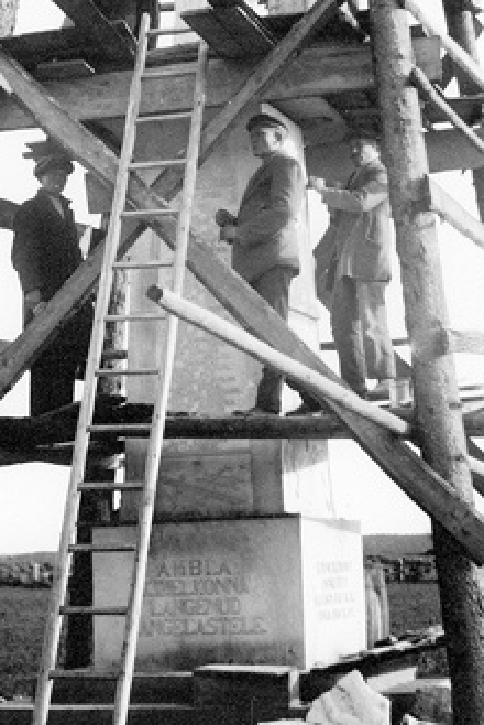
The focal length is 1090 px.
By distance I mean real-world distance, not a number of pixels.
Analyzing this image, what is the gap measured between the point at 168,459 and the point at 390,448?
233cm

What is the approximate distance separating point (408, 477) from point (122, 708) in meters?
2.14

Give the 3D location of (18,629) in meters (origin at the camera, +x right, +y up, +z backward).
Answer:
(-6.35, -7.51, -32.44)

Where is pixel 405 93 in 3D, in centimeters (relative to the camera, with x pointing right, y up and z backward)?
(112, 183, -724)

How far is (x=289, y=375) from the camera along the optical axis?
6.34 metres

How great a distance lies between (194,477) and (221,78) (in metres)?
3.01

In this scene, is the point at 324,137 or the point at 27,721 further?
the point at 324,137

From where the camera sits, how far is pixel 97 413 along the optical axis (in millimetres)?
8574

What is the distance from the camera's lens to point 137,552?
19.5 ft

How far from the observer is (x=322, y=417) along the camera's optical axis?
7086mm

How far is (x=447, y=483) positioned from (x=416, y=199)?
1836 mm

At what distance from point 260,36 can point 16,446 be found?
350 cm

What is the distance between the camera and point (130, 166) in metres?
7.25

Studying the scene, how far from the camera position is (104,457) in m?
9.30

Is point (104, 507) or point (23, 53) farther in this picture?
point (104, 507)

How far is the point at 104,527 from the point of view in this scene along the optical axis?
840 centimetres

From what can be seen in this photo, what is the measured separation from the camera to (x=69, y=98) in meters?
8.30

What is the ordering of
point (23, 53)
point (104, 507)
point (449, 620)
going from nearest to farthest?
point (449, 620)
point (23, 53)
point (104, 507)

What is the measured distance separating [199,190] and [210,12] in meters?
2.03

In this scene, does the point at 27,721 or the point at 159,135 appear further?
the point at 159,135

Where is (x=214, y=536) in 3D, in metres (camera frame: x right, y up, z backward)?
(-0.20, -1.25, -8.13)

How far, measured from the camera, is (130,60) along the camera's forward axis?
807 centimetres

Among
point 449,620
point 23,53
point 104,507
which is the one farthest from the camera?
point 104,507
